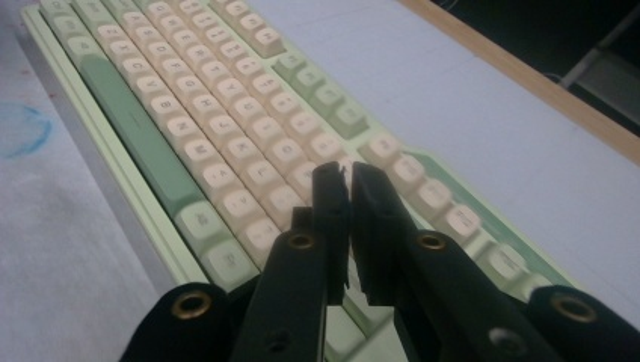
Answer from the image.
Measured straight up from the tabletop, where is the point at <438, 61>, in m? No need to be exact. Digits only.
0.00
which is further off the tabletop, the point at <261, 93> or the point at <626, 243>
point at <261, 93>
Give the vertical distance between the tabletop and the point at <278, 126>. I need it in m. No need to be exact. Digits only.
0.03
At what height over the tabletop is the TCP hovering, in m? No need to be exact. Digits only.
0.07
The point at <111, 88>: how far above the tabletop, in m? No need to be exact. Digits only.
0.03
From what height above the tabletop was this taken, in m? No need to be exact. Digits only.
0.17
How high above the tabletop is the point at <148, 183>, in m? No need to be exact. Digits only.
0.02
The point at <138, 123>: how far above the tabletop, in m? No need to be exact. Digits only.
0.03
